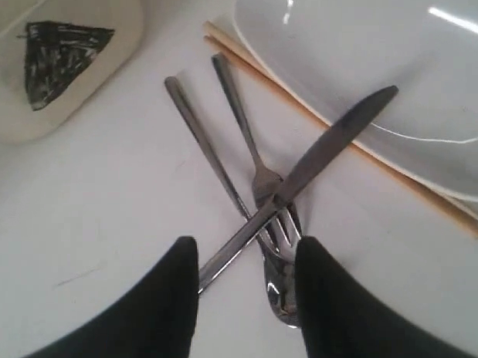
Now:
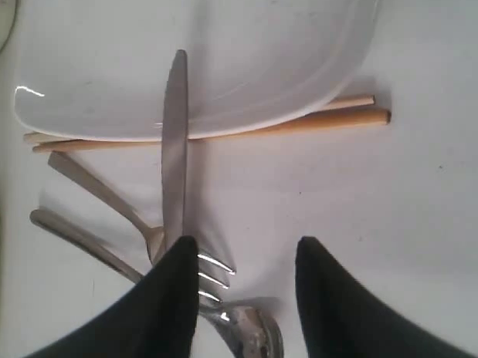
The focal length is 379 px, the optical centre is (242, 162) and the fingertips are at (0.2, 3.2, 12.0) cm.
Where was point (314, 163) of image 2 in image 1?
[409, 223]
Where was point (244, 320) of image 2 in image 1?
[291, 276]
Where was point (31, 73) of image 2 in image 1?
out of view
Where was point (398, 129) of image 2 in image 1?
out of view
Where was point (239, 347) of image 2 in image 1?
[283, 291]
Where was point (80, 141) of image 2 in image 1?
[250, 67]
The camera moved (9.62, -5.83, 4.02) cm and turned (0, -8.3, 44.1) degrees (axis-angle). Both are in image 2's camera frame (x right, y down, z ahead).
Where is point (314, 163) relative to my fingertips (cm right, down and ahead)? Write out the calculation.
Same point in image 1: (409, 223)
Lens distortion: small
Without the rotation = (409, 223) rotated by (0, 8.3, -44.1) degrees = (469, 62)
Shift in x = 469 − 314 = 155 px
Pixels from centre = 469 − 242 = 227 px
Depth = (focal length × move right − pixels from centre × move ahead) / shift = (379 × 9.62 − 227 × 4.02) / 155 = (3645.98 − 912.54) / 155 = 2733.44 / 155 = 17.6 cm
Right of the camera = (x − centre x) × depth / focal length = (314 − 242) × 17.6 / 379 = 3.3 cm
Down from the camera = (y − centre y) × depth / focal length = (163 − 162) × 17.6 / 379 = 0.0 cm
From the fingertips = (right, down, depth) − fingertips = (3.3, 0.0, 17.6) − (0.2, 3.2, 12.0) = (3.1, -3.2, 5.6) cm
Between the fingers? no
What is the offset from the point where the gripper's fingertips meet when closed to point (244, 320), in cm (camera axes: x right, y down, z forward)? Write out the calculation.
Same point in image 1: (291, 276)
Lens distortion: small
Without the rotation = (291, 276) rotated by (0, 8.3, -44.1) degrees = (413, 191)
Shift in x = 413 − 244 = 169 px
Pixels from centre = 413 − 242 = 171 px
Depth = (focal length × move right − pixels from centre × move ahead) / shift = (379 × 9.62 − 171 × 4.02) / 169 = (3645.98 − 687.42) / 169 = 2958.56 / 169 = 17.5 cm
Right of the camera = (x − centre x) × depth / focal length = (244 − 242) × 17.5 / 379 = 0.1 cm
Down from the camera = (y − centre y) × depth / focal length = (320 − 162) × 17.5 / 379 = 7.3 cm
From the fingertips = (right, down, depth) − fingertips = (0.1, 7.3, 17.5) − (0.2, 3.2, 12.0) = (-0.1, 4.1, 5.5) cm
Between the fingers? no
